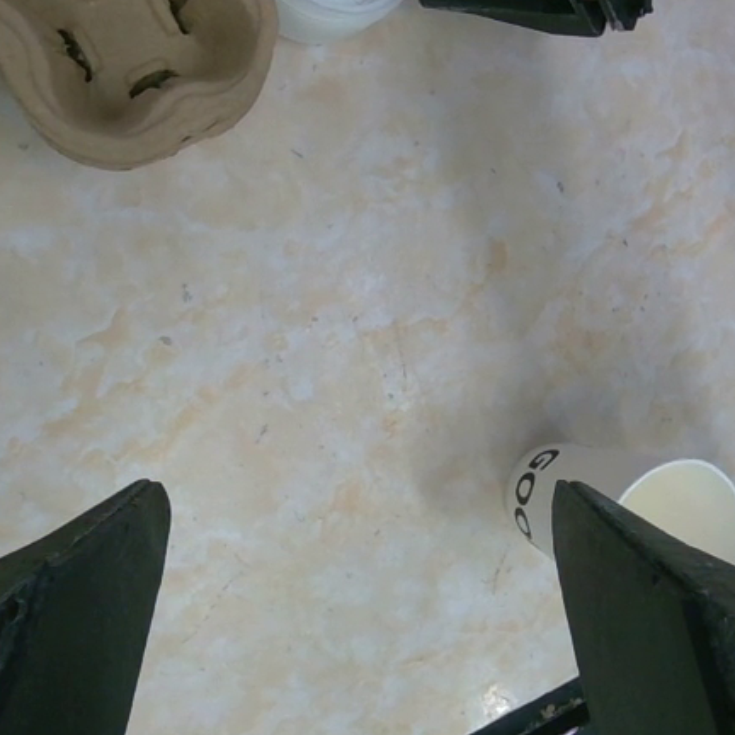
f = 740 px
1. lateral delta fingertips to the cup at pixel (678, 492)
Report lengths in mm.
167mm right
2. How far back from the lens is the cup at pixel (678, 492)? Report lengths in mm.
382mm
